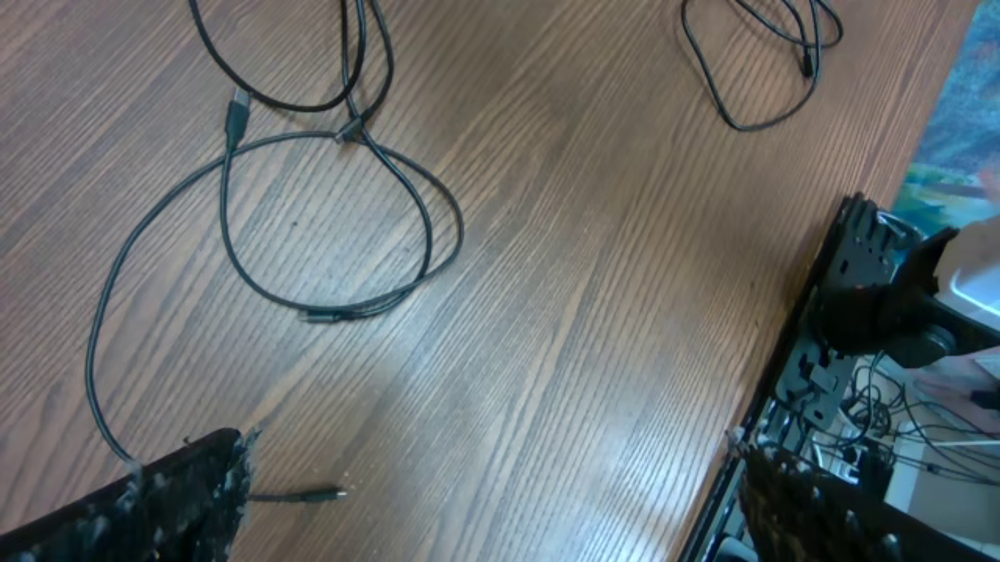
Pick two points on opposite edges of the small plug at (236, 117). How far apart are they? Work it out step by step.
True size ≈ 5.3 cm
Edges: (232, 151), (241, 89)
Apparent size = √((241 - 232)² + (151 - 89)²) = 63 px
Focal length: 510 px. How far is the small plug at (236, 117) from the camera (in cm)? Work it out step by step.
Depth = focal length · true size / apparent size = 510 · 5.3 / 63 = 42.9 cm
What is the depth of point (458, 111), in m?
0.454
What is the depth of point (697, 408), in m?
0.472
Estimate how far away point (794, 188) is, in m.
0.537
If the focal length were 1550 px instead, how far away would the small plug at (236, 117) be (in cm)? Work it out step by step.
Depth = focal length · true size / apparent size = 1550 · 5.3 / 63 = 130.4 cm
